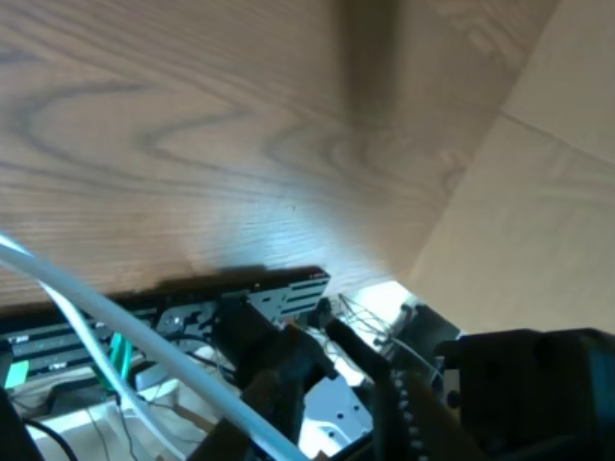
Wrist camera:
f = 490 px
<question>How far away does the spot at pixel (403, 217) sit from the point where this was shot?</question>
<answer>~85.8 centimetres</answer>
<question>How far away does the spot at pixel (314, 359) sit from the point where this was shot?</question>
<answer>~49.7 centimetres</answer>
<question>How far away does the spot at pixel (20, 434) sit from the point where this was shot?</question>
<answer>~34.8 centimetres</answer>
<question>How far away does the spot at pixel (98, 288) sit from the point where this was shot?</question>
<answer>~45.3 centimetres</answer>
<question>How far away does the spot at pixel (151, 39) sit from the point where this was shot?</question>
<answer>~35.7 centimetres</answer>
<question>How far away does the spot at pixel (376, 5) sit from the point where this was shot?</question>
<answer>~50.5 centimetres</answer>
